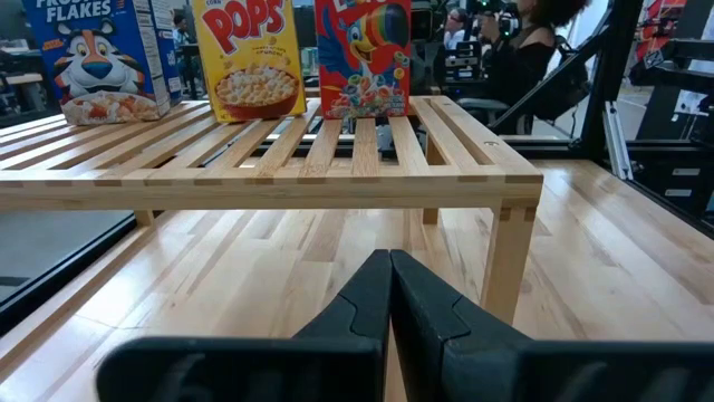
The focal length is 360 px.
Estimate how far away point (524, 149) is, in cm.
72.3
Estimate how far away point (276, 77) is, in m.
0.291
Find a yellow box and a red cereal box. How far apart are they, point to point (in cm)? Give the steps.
Yellow box: pixel (247, 27), depth ≈ 27.4 cm
Red cereal box: pixel (363, 26), depth ≈ 27.0 cm
Gap across the image ≈ 8.9 cm
Depth gap = 27.4 - 27.0 = 0.4 cm
Total distance = √(gap across the image² + depth gap²) = √(8.9² + 0.4²) = 8.9 cm
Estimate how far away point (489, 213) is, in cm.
51.0
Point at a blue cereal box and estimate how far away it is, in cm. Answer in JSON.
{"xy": [95, 34], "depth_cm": 28.0}
